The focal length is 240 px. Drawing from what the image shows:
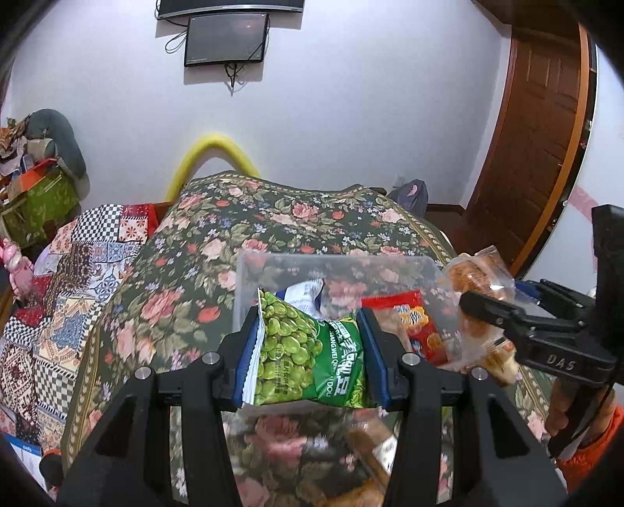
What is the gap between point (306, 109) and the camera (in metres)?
1.151

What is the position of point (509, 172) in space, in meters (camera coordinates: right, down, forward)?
(1.565, -0.626, 1.343)

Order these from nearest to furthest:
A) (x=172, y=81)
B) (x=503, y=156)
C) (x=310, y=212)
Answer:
(x=310, y=212) < (x=172, y=81) < (x=503, y=156)

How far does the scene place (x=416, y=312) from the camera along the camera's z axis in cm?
28.2

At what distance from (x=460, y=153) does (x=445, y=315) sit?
191.3cm

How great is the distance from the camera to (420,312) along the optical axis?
0.929 ft

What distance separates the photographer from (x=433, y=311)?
28.5 centimetres

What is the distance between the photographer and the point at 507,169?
135.5cm

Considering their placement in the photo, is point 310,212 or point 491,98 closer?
point 310,212

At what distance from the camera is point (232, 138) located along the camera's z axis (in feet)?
3.756

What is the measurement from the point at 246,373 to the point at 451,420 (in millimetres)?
249

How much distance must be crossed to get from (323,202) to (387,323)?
434mm

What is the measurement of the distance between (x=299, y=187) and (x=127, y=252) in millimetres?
1078

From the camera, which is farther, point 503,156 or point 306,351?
point 503,156

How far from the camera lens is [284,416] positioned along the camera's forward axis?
0.621 feet

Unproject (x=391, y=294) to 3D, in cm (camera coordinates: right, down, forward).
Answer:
(11.3, 6.1, 32.8)

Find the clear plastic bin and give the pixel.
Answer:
(335, 261)

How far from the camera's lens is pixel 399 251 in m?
0.456
